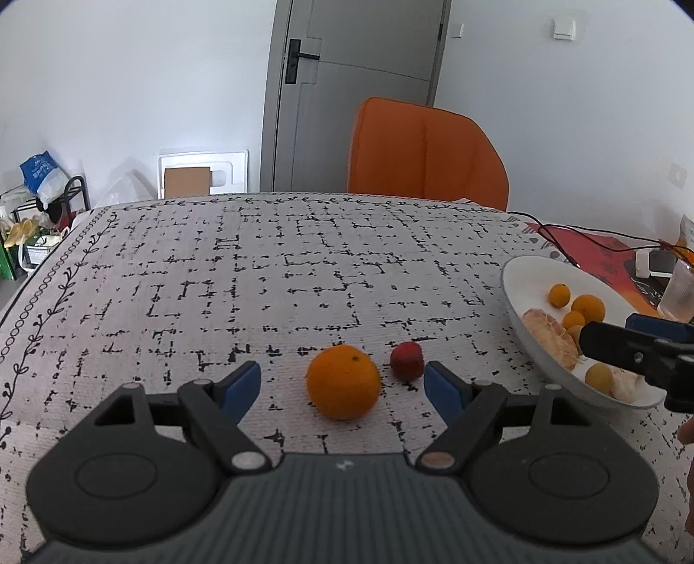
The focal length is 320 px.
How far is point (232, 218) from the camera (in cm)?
35.9
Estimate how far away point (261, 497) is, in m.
0.048
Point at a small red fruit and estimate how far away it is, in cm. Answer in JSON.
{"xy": [406, 357], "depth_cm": 19.5}
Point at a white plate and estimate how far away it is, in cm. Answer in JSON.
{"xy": [528, 279], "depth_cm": 28.9}
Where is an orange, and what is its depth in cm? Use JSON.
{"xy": [343, 380], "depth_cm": 16.0}
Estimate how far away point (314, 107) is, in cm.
141.7
